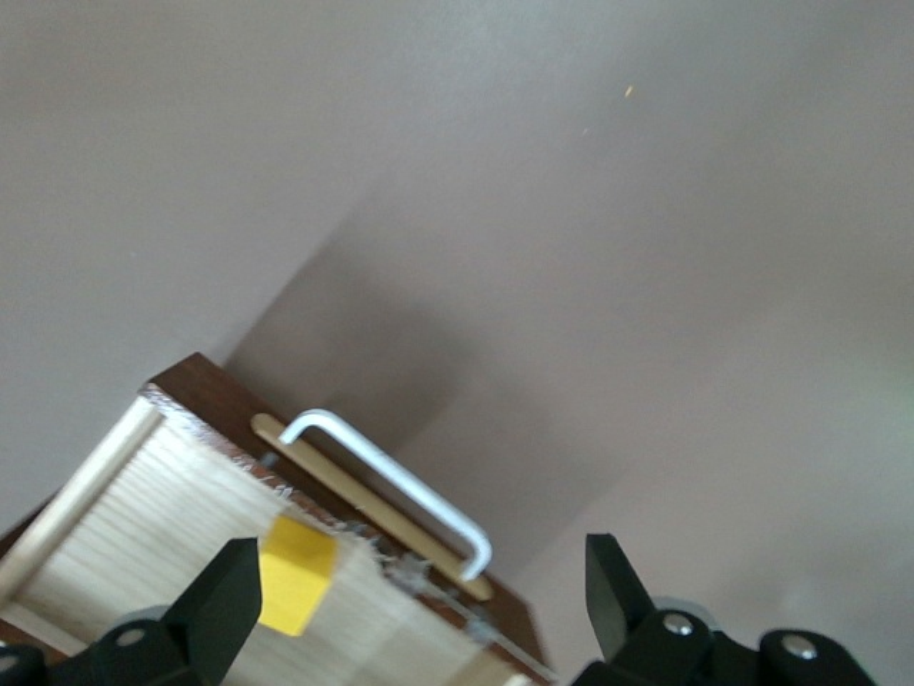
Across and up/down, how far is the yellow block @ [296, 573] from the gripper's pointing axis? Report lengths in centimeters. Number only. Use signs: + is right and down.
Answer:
-9.2, 10.7
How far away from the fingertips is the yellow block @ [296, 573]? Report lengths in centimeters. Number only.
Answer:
22.6
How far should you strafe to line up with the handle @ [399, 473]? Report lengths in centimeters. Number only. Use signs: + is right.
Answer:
-2.8
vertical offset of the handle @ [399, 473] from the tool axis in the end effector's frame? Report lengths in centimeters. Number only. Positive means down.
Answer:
4.8
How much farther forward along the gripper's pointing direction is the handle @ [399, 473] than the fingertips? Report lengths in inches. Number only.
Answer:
7.8
